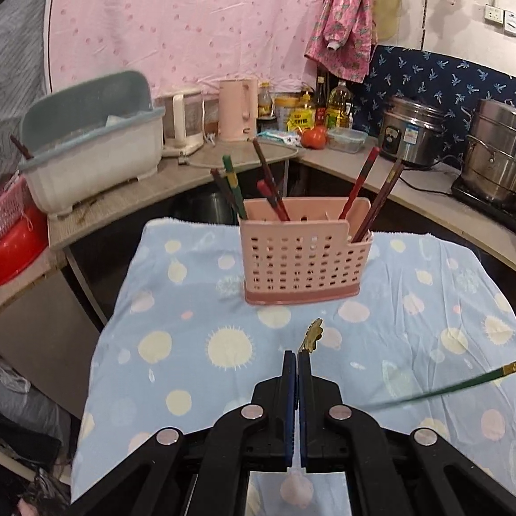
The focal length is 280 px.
- Could you tell me the width of the pink perforated utensil basket located at (305,260) in centimetres?
= 17.8
- Can you see whether the chopstick located at (374,151) or the blue patterned cloth located at (438,80) is farther from the camera?
= blue patterned cloth
- Say the depth of the pink perforated utensil basket located at (305,260). Use centimetres.
= 36.9
